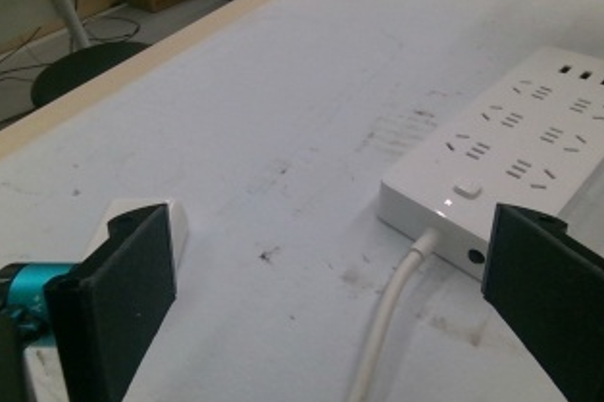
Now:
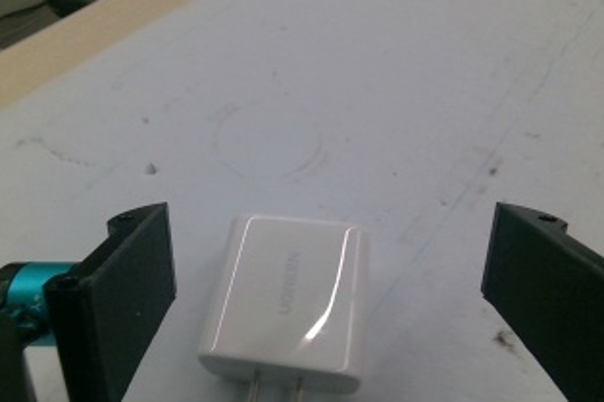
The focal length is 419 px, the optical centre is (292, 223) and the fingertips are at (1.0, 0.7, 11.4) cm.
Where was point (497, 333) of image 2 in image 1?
[261, 253]
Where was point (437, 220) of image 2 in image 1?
[242, 201]
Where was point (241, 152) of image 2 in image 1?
[132, 178]
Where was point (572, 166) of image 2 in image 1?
[333, 164]
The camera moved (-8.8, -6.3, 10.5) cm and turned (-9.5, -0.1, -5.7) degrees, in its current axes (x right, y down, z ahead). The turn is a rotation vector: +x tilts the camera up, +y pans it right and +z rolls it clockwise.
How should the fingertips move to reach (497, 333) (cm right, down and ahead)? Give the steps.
Match in image 1: (261, 253)
Lens distortion: small
Without the rotation = (261, 253) rotated by (9.5, 0.1, 5.7) degrees = (262, 180)
Disparity in x = 262 - 497 = -235 px
Pixels from centre = 262 - 292 = -30 px
Depth = (focal length * move right - pixels from centre * move ahead) / disparity = (419 * (-8.8) - (-30) * 10.5) / (-235) = (-3687.2 - (-315)) / (-235) = -3372.2 / (-235) = 14.3 cm
Right of the camera = (x - centre x) * depth / focal length = (497 - 292) * 14.3 / 419 = 7.0 cm
Down from the camera = (y - centre y) * depth / focal length = (333 - 223) * 14.3 / 419 = 3.8 cm
From the fingertips = (right, down, depth) - fingertips = (7.0, 3.8, 14.3) - (1.0, 0.7, 11.4) = (6.0, 3.1, 2.9) cm
Between the fingers? no
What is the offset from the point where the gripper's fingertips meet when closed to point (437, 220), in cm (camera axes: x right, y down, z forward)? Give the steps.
Match in image 1: (242, 201)
Lens distortion: small
Without the rotation = (242, 201) rotated by (9.5, 0.1, 5.7) degrees = (248, 125)
Disparity in x = 248 - 437 = -189 px
Pixels from centre = 248 - 292 = -44 px
Depth = (focal length * move right - pixels from centre * move ahead) / disparity = (419 * (-8.8) - (-44) * 10.5) / (-189) = (-3687.2 - (-462)) / (-189) = -3225.2 / (-189) = 17.1 cm
Right of the camera = (x - centre x) * depth / focal length = (437 - 292) * 17.1 / 419 = 5.9 cm
Down from the camera = (y - centre y) * depth / focal length = (220 - 223) * 17.1 / 419 = -0.1 cm
From the fingertips = (right, down, depth) - fingertips = (5.9, -0.1, 17.1) - (1.0, 0.7, 11.4) = (4.9, -0.8, 5.7) cm
Between the fingers? no
